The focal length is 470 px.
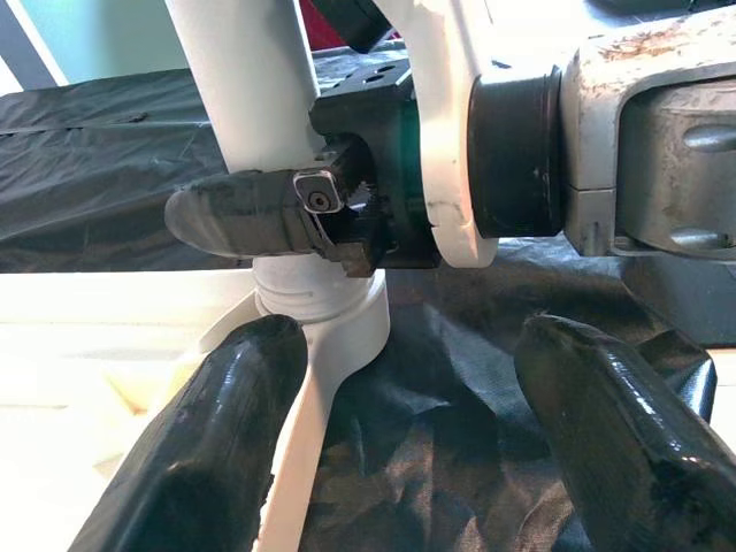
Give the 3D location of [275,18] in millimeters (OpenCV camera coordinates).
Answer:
(-27, -69, 124)

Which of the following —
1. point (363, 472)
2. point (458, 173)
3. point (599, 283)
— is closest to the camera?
point (458, 173)

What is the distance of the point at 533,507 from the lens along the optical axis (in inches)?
5.34

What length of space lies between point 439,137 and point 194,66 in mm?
78

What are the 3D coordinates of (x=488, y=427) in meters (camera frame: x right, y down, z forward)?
(0.037, 0.048, 0.155)

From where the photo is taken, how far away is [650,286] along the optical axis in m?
0.194

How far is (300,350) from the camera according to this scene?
3.95 inches

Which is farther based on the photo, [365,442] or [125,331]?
[125,331]

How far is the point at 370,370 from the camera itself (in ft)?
0.598

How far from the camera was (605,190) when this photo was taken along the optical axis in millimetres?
97

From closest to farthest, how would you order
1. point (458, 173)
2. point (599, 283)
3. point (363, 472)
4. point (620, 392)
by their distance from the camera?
point (620, 392)
point (458, 173)
point (363, 472)
point (599, 283)

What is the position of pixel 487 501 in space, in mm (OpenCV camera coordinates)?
(32, 64, 137)

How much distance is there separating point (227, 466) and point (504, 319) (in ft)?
0.479

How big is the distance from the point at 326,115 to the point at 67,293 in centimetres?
16.2

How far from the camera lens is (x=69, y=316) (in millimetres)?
213

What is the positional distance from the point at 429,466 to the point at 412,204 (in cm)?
8.4

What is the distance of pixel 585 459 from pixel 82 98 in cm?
60.9

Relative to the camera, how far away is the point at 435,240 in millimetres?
127

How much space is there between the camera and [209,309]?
19.9 centimetres

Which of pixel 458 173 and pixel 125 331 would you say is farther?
pixel 125 331

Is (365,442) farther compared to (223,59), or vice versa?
(365,442)

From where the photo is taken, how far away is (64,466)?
0.158 metres

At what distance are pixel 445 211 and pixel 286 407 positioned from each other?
0.188ft
